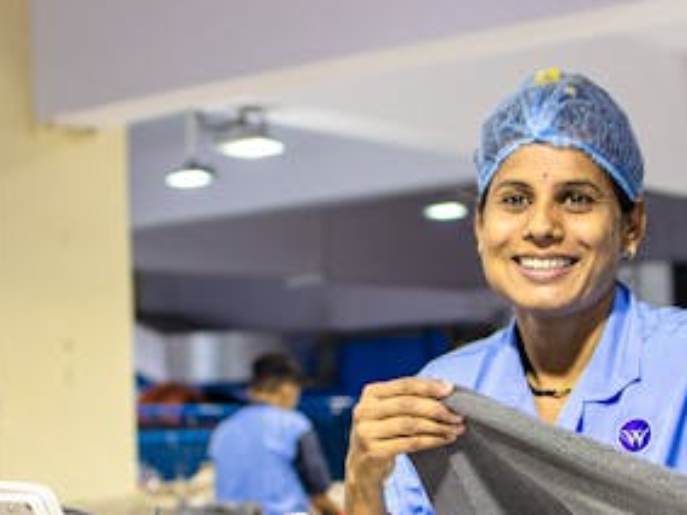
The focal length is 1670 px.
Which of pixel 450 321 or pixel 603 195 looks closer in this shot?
pixel 603 195

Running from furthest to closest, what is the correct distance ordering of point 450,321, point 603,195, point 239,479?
point 450,321 → point 239,479 → point 603,195

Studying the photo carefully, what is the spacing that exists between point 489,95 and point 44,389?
3004 mm

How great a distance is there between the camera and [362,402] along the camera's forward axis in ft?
6.01

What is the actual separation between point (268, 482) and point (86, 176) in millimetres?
1561

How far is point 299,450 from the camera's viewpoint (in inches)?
269

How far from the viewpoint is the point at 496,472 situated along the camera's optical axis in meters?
1.80

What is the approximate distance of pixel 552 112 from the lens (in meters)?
2.08

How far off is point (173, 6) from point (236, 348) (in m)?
12.7

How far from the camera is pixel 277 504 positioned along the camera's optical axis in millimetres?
6729

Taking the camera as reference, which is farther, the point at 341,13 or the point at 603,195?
the point at 341,13

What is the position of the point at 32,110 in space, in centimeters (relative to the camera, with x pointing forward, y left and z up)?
(580, 107, 50)

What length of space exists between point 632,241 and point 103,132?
13.2 ft

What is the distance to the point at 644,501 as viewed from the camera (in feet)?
5.33

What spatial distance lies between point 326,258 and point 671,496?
507 inches

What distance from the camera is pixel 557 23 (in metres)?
4.70

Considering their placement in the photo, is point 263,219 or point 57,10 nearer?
point 57,10

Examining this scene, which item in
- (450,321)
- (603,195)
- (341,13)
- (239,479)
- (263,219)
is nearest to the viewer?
(603,195)

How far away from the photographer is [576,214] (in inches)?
81.6

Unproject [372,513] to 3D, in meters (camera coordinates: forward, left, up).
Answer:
(1.99, -0.04, -0.31)

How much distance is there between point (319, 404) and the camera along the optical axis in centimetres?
1568

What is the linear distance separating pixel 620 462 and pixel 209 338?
16.4 meters

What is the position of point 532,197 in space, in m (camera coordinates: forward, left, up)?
(2.08, -0.23, 0.07)
